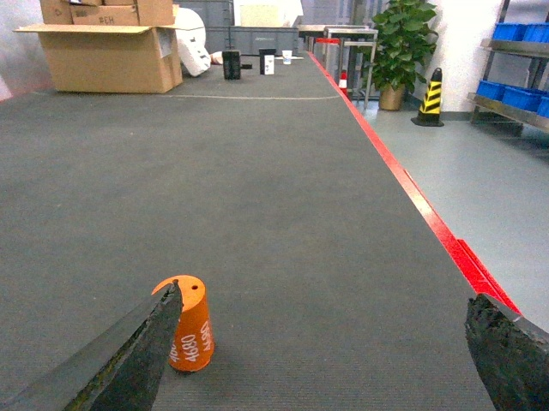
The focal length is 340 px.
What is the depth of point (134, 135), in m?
0.927
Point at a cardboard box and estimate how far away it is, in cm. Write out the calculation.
Pixel: (84, 14)
Edges: (72, 15), (137, 15)
Size in pixels = 137 − 72 = 65 px
Physical size ≈ 25.7 cm
Depth = focal length × physical size ÷ size in pixels = 340 × 25.7 ÷ 65 = 134.4 cm
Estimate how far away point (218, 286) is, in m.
0.409
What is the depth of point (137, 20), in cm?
130.3
